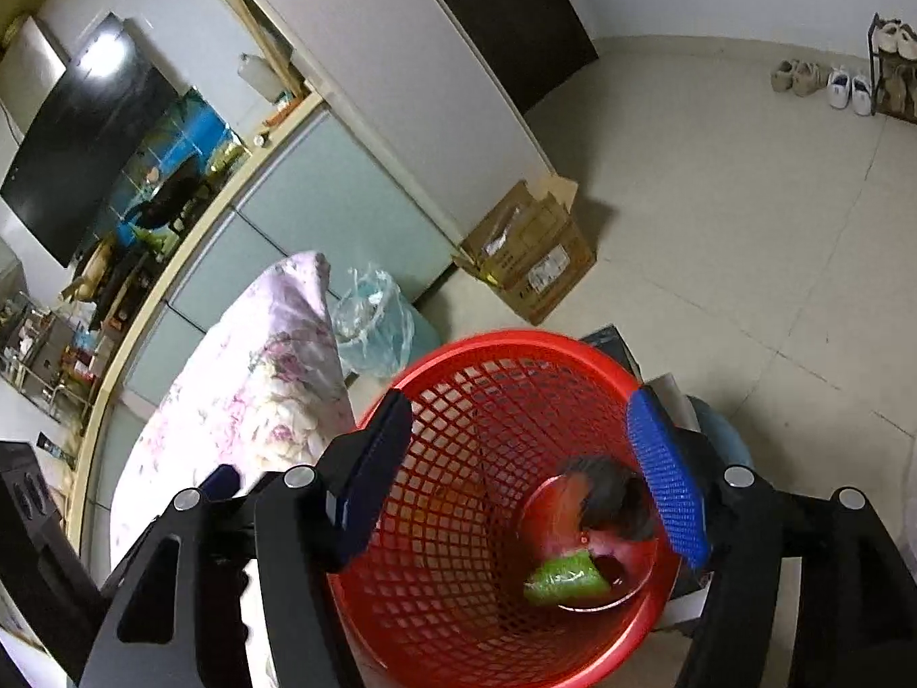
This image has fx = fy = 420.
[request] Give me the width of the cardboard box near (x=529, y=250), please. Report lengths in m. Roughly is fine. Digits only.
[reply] 0.29
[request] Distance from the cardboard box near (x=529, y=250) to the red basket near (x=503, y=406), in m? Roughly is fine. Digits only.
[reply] 0.76
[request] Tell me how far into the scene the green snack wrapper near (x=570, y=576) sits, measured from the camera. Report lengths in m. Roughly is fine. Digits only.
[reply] 0.25
